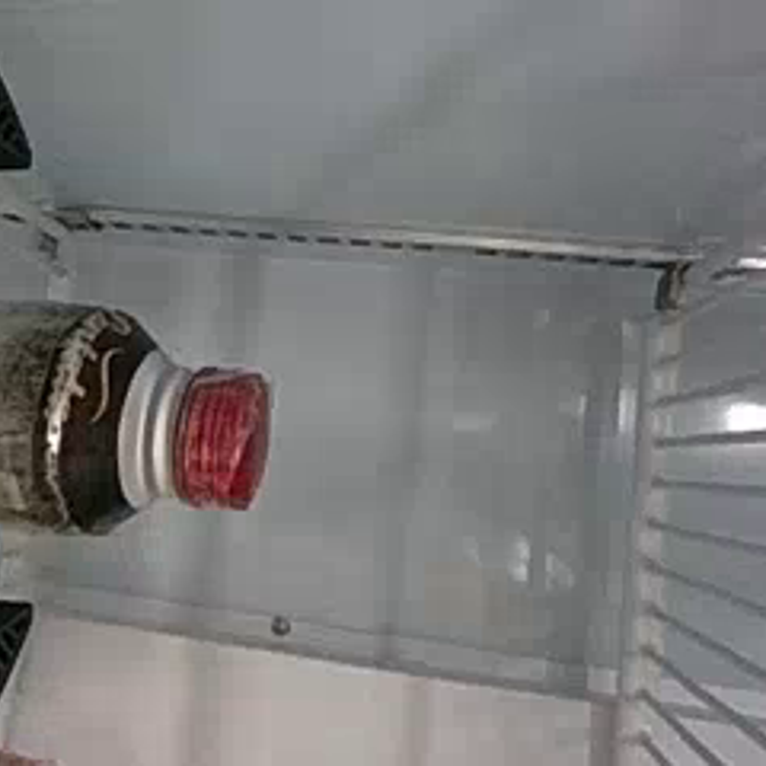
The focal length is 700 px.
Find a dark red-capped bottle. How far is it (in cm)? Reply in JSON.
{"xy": [7, 413], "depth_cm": 16.7}
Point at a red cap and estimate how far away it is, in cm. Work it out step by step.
Pixel: (225, 406)
Opposite edges: (215, 504), (229, 371)
Apparent span = √((229 - 215)² + (504 - 371)²) = 134 px
Actual span ≈ 3.5 cm
Depth = focal length × actual span / apparent span = 700 × 3.5 / 134 = 18.3 cm
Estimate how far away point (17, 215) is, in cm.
30.5
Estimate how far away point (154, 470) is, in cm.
17.8
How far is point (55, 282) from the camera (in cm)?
33.9
